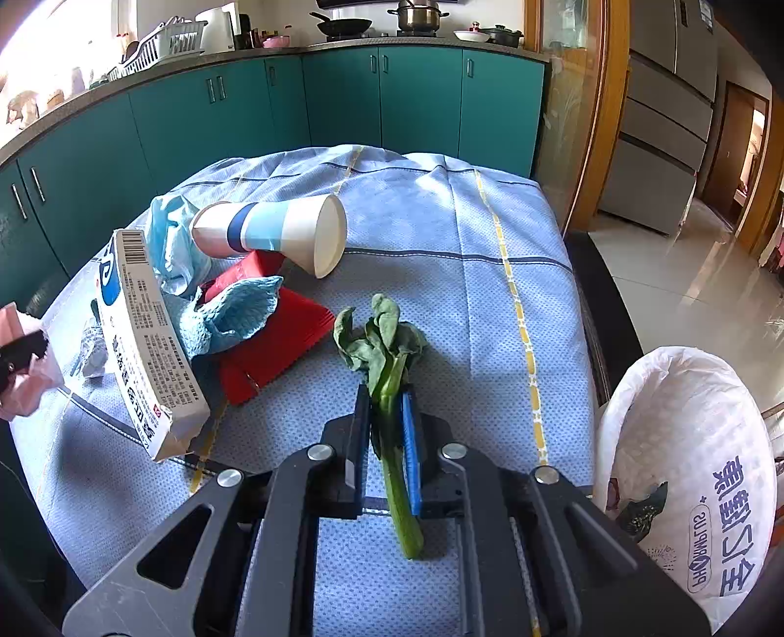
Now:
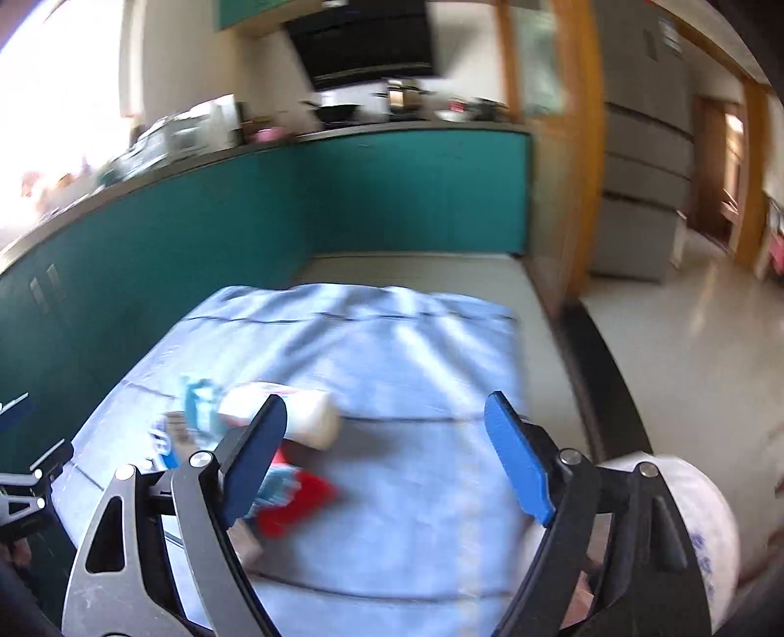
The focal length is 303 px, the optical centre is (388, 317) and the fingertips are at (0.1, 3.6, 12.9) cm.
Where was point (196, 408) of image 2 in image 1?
[164, 238]
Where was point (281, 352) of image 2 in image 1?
[277, 194]
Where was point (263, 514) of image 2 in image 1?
[227, 358]
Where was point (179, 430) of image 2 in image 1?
[133, 249]
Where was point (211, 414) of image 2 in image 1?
[181, 233]
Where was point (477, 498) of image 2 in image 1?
[531, 346]
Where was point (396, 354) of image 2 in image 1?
[416, 198]
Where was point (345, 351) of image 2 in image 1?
[354, 193]
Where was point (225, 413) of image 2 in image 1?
[197, 226]
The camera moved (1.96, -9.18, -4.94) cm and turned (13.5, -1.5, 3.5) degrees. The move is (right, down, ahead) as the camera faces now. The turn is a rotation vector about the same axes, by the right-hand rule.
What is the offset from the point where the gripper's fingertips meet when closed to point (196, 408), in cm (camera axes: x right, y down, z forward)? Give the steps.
Same point in image 1: (164, 238)
Lens distortion: too large to triangulate
Depth by eye: about 23.3 cm
Right of the camera: about -18.1 cm
Down from the camera: about 8.5 cm
From the fingertips = (right, down, depth) - fingertips = (-18.1, 8.5, 23.3) - (0.1, 3.6, 12.9) = (-18.2, 4.9, 10.4) cm
Is that point where the fingertips would close? no
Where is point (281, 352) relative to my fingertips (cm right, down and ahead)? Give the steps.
Same point in image 1: (277, 194)
Lens distortion: too large to triangulate
Depth by eye: about 35.3 cm
Right of the camera: about -13.1 cm
Down from the camera: about 4.2 cm
From the fingertips = (right, down, depth) - fingertips = (-13.1, 4.2, 35.3) - (0.1, 3.6, 12.9) = (-13.2, 0.6, 22.4) cm
Is that point where the fingertips would close? no
